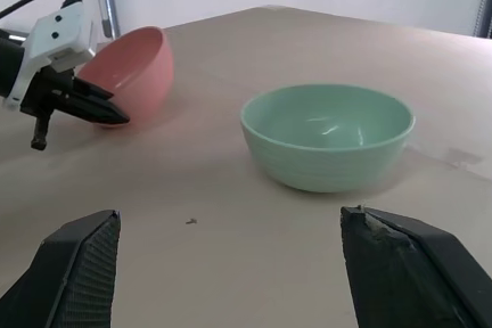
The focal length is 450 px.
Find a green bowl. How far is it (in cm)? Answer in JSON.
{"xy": [317, 137], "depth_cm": 40.2}
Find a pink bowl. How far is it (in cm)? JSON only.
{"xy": [142, 93], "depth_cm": 45.2}
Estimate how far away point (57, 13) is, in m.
0.37
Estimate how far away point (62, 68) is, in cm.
37.4
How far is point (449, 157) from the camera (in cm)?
37.6
